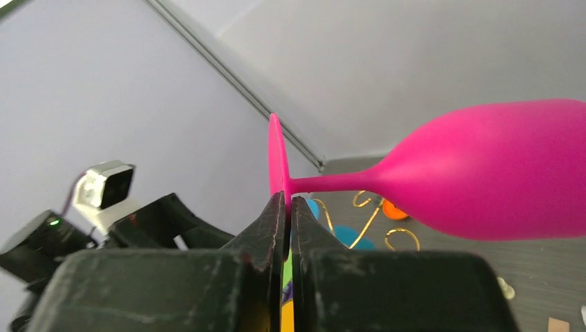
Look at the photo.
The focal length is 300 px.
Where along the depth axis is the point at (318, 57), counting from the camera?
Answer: 78.9 centimetres
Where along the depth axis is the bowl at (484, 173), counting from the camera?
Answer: 13.9 centimetres
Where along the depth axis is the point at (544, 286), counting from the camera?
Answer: 51.6 centimetres
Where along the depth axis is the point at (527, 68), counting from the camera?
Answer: 58.7 centimetres
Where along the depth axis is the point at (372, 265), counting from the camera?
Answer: 3.3 centimetres
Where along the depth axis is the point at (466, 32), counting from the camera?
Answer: 58.0 centimetres
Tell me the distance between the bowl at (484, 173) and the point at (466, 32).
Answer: 57.2 centimetres
